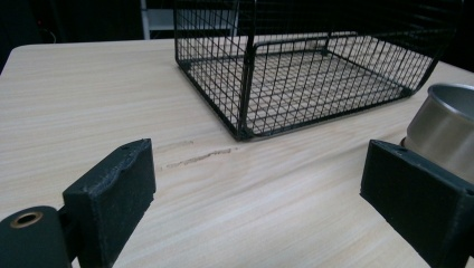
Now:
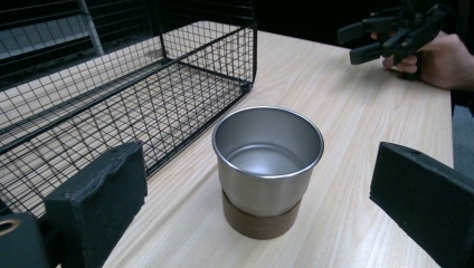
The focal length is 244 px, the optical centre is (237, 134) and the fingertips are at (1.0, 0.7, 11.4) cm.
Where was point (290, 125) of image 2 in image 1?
out of view
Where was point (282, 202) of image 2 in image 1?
out of view
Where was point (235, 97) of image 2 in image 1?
[389, 98]
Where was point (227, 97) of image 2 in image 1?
[380, 96]
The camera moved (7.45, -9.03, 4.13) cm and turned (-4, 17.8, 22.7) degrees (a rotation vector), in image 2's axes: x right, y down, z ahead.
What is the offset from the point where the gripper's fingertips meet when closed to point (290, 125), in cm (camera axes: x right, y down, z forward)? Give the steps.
In image 1: out of view, so can't triangulate
Estimated depth ≈ 20.6 cm
Right of the camera = (x - centre x) * depth / focal length = (290 - 237) * 20.6 / 244 = 4.5 cm
Down from the camera = (y - centre y) * depth / focal length = (125 - 134) * 20.6 / 244 = -0.8 cm
Offset = (right, down, depth) - fingertips = (4.5, -0.8, 20.6) - (1.0, 0.7, 11.4) = (3.5, -1.5, 9.2) cm
Would closing now pinch that exact spot? no
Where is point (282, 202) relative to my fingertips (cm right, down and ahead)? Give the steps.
In image 1: out of view, so can't triangulate
Estimated depth ≈ 16.7 cm
Right of the camera = (x - centre x) * depth / focal length = (282 - 237) * 16.7 / 244 = 3.1 cm
Down from the camera = (y - centre y) * depth / focal length = (202 - 134) * 16.7 / 244 = 4.7 cm
Offset = (right, down, depth) - fingertips = (3.1, 4.7, 16.7) - (1.0, 0.7, 11.4) = (2.1, 4.0, 5.3) cm
Would closing now pinch that exact spot? no
